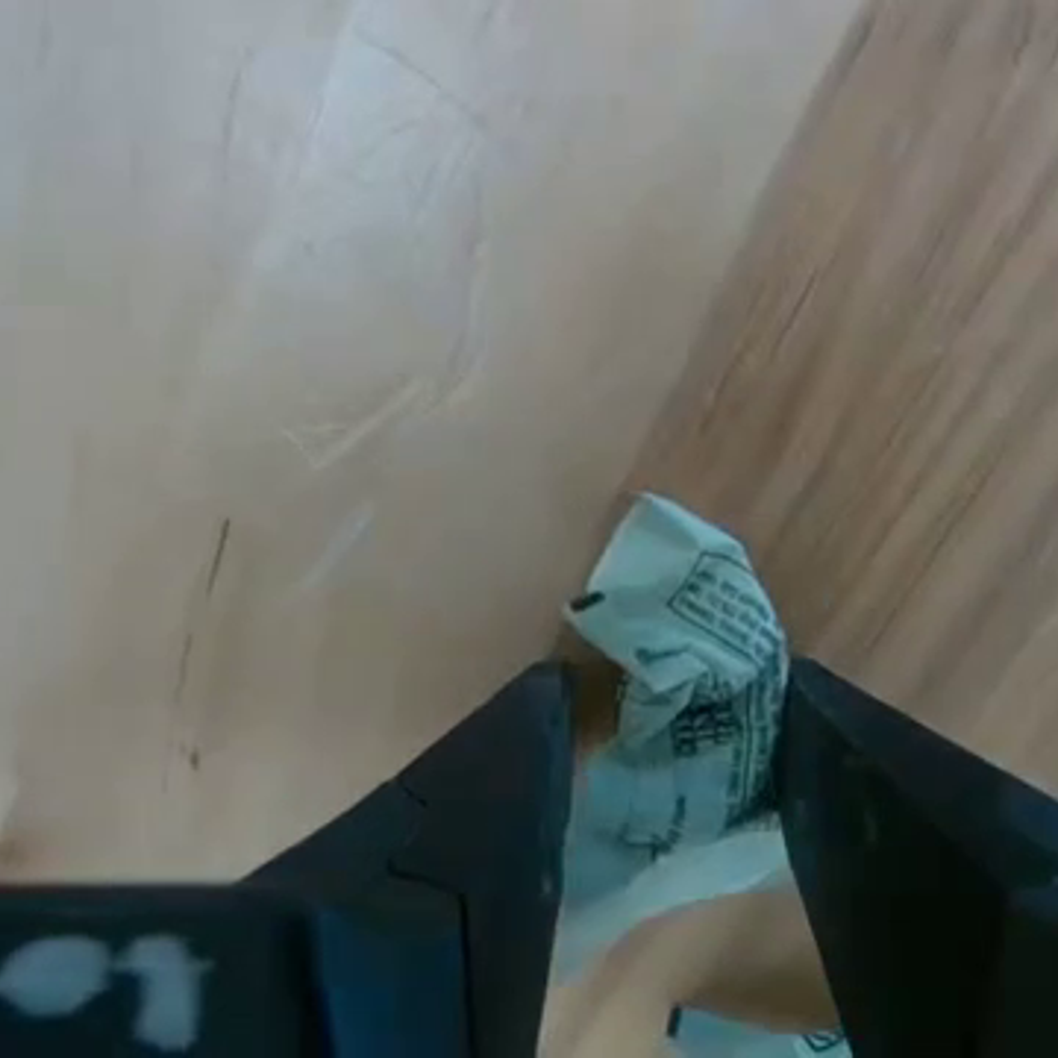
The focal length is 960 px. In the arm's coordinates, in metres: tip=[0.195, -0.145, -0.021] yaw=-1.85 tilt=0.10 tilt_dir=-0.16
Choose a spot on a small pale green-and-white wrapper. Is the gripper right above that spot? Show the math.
Small pale green-and-white wrapper: at (689, 692)
Spot straight below the gripper: (676, 705)
Error right in the image: about 0.001 m
Error up in the image: about 0.005 m
Image right, in the arm's axes = (cos(yaw), sin(yaw)) = (cos(-1.85), sin(-1.85)) = (-0.276, -0.961)
Image up, in the arm's axes = (-sin(yaw), cos(yaw)) = (0.961, -0.276)
Move = error right * image right + error up * image up = 0.001 * (-0.276, -0.961) + 0.005 * (0.961, -0.276) = (0.005, -0.002) m
Target = tip + move = (0.195, -0.145) + (0.005, -0.002) = (0.200, -0.147) m
Length of the move = sqrt(0.005^2 + (-0.002)^2) = 0.005 m
Lined up (within 0.02 m)? 0.005 < 0.02, so yes
